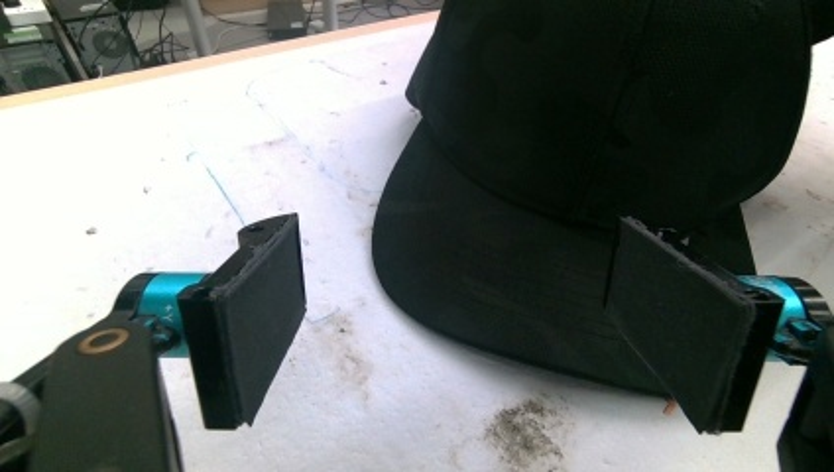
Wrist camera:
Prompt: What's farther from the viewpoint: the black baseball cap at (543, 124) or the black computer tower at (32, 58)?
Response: black computer tower

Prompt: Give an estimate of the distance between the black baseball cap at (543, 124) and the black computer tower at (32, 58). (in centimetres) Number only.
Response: 140.6

